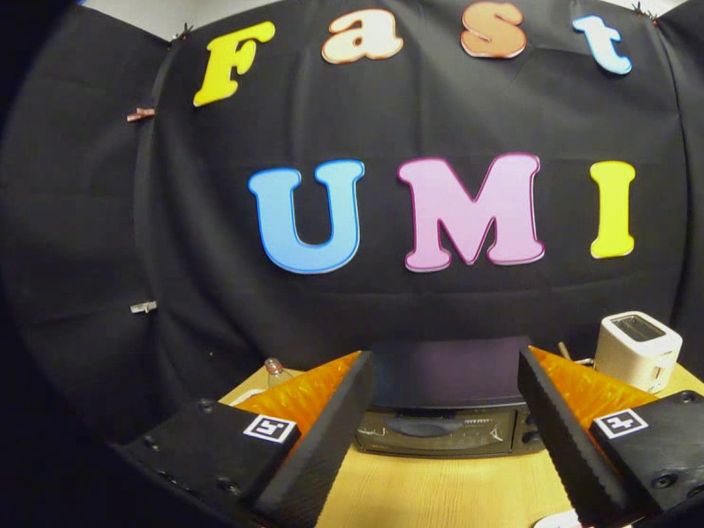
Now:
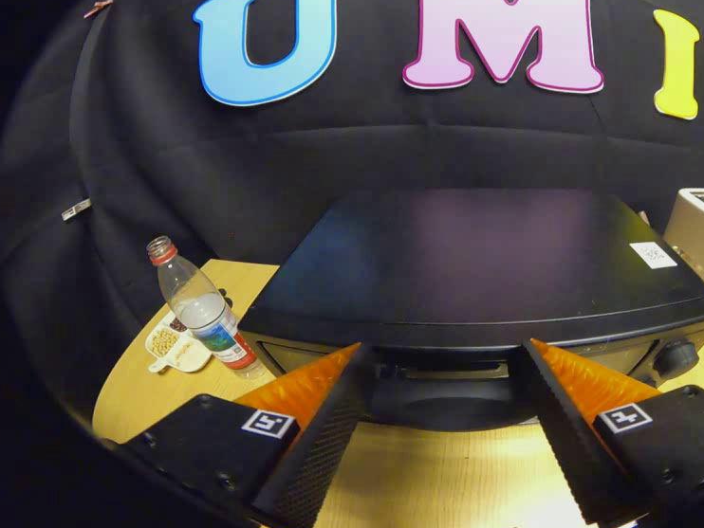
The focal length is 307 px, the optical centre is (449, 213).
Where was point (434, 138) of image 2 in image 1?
[427, 302]
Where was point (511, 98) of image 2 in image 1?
[478, 274]
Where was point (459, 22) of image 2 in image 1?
[439, 221]
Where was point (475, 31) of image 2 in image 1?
[450, 227]
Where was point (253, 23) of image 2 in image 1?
[298, 207]
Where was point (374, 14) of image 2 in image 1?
[381, 215]
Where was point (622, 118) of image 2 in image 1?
[563, 271]
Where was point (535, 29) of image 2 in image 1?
[492, 220]
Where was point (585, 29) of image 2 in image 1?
[529, 210]
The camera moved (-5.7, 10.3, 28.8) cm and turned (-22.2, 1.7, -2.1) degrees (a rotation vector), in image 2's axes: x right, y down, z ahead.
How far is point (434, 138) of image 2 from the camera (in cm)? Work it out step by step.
In image 1: (427, 302)
Lens distortion: too large to triangulate
Estimated depth ≈ 51.4 cm
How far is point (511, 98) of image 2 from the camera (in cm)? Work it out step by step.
In image 1: (478, 274)
Lens distortion: too large to triangulate
Estimated depth ≈ 49.3 cm
